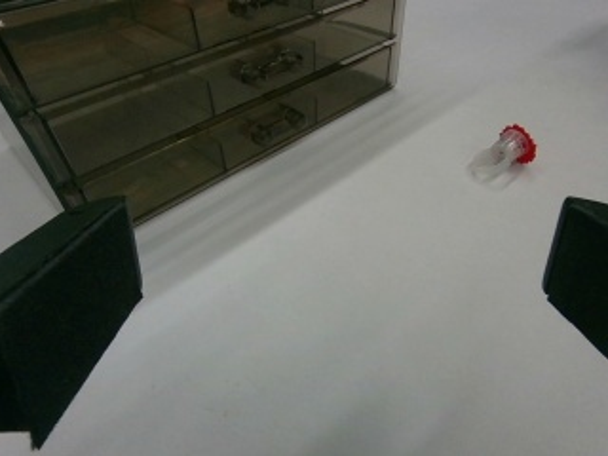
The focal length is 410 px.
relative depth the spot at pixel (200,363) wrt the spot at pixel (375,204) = -6.1 centimeters
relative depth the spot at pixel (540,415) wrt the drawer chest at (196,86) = -5.8 centimeters
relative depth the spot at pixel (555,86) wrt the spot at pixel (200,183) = 7.6 centimeters
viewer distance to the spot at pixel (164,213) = 22.3 centimeters
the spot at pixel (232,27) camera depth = 19.3 centimeters
